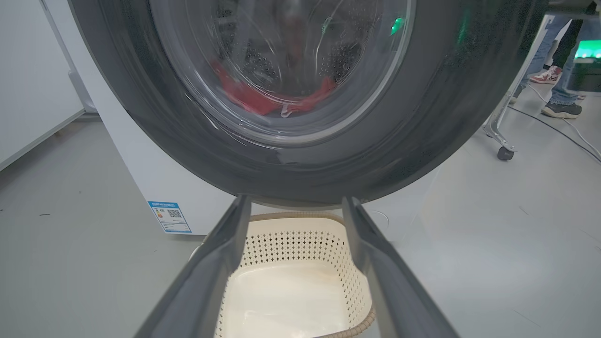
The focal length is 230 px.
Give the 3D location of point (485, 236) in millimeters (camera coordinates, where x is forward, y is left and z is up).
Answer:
(609, -502, -153)

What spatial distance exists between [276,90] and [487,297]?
60.8cm

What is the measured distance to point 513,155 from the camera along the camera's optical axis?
944 millimetres

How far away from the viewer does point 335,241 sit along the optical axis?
1.556 ft

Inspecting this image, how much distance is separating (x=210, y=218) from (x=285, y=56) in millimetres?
362

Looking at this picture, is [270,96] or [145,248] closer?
[270,96]

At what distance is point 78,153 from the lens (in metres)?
0.841

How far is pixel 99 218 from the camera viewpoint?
1.988ft

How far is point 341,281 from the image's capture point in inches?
18.88

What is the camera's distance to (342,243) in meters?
0.459

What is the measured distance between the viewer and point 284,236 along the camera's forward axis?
47.6cm

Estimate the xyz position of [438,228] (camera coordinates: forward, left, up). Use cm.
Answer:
(62.5, -37.8, -13.1)

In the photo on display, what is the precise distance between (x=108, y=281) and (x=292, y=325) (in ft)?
1.327

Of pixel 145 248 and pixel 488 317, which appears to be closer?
pixel 488 317

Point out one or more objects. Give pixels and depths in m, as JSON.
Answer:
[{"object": "blue label", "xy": [168, 215], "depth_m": 0.505}, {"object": "wheeled stand leg", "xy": [503, 149], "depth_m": 0.899}, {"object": "washing machine", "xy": [141, 155], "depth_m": 0.405}]

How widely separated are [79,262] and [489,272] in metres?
0.961

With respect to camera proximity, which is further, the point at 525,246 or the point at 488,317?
the point at 525,246

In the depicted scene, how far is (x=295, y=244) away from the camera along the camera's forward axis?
49.4cm
